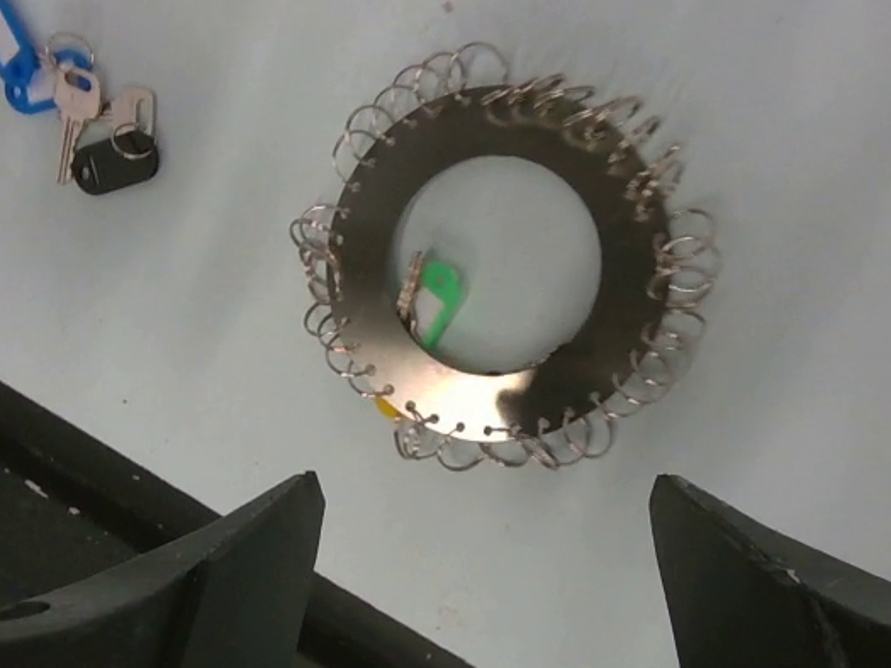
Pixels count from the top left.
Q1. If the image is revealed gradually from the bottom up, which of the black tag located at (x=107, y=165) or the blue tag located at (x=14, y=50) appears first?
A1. the black tag

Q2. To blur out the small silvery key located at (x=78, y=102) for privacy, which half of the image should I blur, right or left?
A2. left

